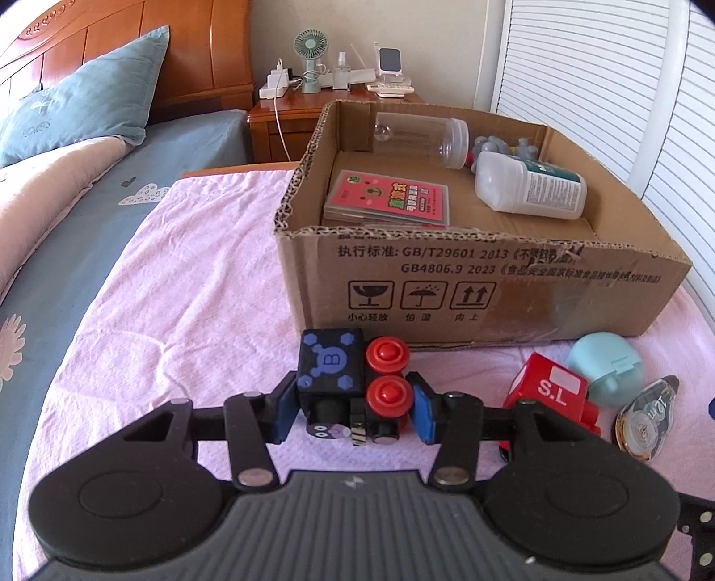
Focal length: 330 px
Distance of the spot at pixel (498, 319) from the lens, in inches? 6.4 in
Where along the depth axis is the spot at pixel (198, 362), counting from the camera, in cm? 17.3 cm
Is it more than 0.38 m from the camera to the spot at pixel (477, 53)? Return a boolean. True
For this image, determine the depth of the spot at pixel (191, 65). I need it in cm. 72.1 cm
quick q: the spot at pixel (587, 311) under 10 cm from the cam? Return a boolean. False
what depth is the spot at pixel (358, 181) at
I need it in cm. 24.5 cm
